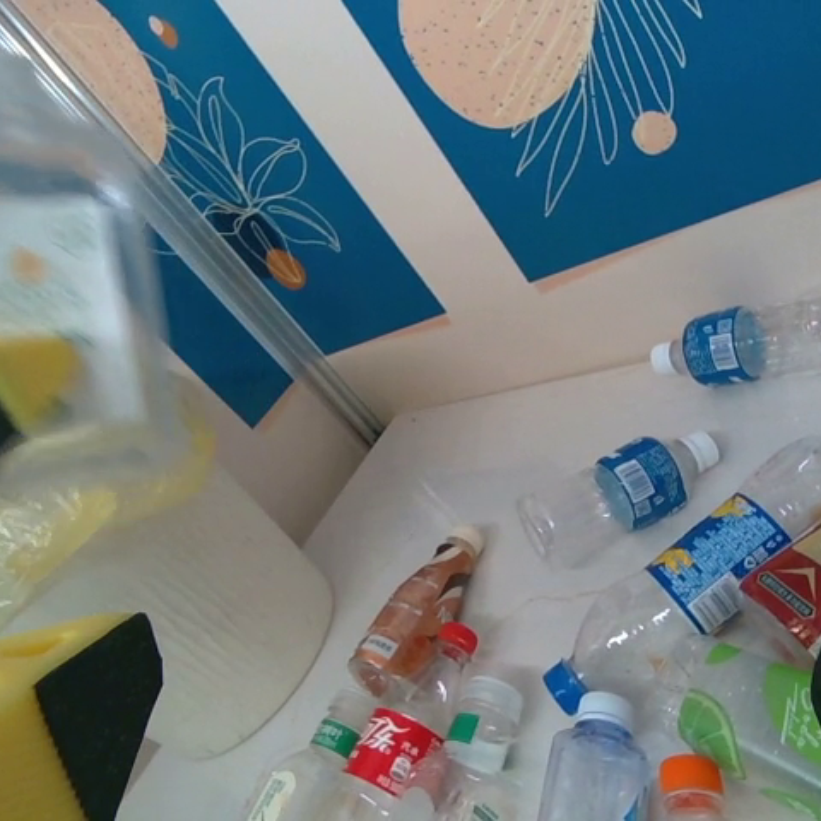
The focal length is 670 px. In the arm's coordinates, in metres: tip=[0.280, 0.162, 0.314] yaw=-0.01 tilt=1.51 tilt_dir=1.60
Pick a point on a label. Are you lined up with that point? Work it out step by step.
Label: pixel (702, 572)
Spot straight below the gripper: below the image
Offset right in the image ~ -0.006 m
Offset up in the image ~ 0.231 m
Image right, in the arm's axes = (cos(yaw), sin(yaw)) = (cos(-0.01), sin(-0.01)) = (1.000, -0.010)
Image up, in the arm's axes = (-sin(yaw), cos(yaw)) = (0.010, 1.000)
Move = offset right * image right + offset up * image up = -0.006 * (1.000, -0.010) + 0.231 * (0.010, 1.000) = (-0.004, 0.231) m
New position = tip + move = (0.280, 0.162) + (-0.004, 0.231) = (0.276, 0.393) m
Distance to move = sqrt((-0.004)**2 + 0.231**2) = 0.231 m
Lined up (within 0.02 m)? 0.231 >= 0.02, so no
